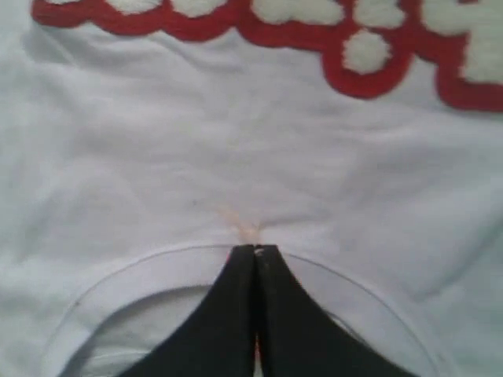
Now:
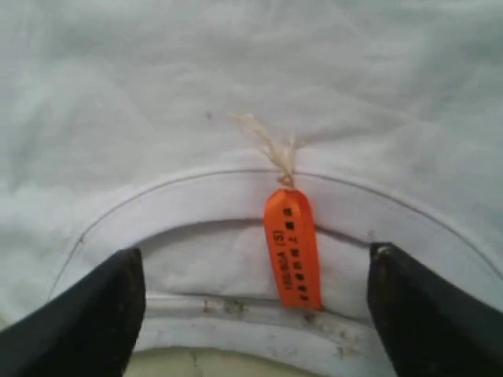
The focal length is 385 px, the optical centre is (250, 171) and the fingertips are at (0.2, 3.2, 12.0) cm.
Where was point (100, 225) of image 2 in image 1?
[94, 291]
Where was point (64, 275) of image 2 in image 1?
[59, 334]
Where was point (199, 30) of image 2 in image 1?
[193, 139]
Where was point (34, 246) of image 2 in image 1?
[33, 309]
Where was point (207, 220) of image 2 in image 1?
[185, 285]
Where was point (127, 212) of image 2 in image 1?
[119, 279]
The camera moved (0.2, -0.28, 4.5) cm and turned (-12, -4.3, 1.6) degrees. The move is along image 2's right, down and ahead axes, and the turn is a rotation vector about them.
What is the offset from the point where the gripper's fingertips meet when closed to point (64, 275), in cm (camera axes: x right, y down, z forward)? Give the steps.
Match in image 1: (59, 334)
Lens distortion: small
Corrected for the turn = (59, 334) rotated by (12, 4.3, -1.6) degrees = (107, 246)
Shift in x = 107 - 64 = 43 px
Pixels from centre = 107 - 250 = -143 px
Depth = (focal length × move right - pixels from centre × move ahead) / shift = (385 × 0.2 - (-143) × 4.5) / 43 = (77 - (-643.5)) / 43 = 720.5 / 43 = 16.8 cm
Right of the camera = (x - centre x) × depth / focal length = (64 - 250) × 16.8 / 385 = -8.1 cm
Down from the camera = (y - centre y) × depth / focal length = (275 - 171) × 16.8 / 385 = 4.5 cm
Offset = (right, down, depth) - fingertips = (-8.1, 4.5, 16.8) - (0.2, 3.2, 12.0) = (-8.3, 1.3, 4.8) cm
Between the fingers? no
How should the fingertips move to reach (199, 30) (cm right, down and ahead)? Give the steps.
Match in image 1: (193, 139)
Lens distortion: small
Corrected for the turn = (193, 139) rotated by (12, 4.3, -1.6) degrees = (219, 57)
Shift in y = 57 - 30 = 27 px
Pixels from centre = 57 - 171 = -114 px
Depth = (focal length × move down - pixels from centre × move ahead) / shift = (385 × (-0.28) - (-114) × 4.5) / 27 = (-107.8 - (-513)) / 27 = 405.2 / 27 = 15.0 cm
Right of the camera = (x - centre x) × depth / focal length = (199 - 250) × 15.0 / 385 = -2.0 cm
Down from the camera = (y - centre y) × depth / focal length = (30 - 171) × 15.0 / 385 = -5.5 cm
Offset = (right, down, depth) - fingertips = (-2.0, -5.5, 15.0) - (0.2, 3.2, 12.0) = (-2.2, -8.7, 3.0) cm
Between the fingers? no
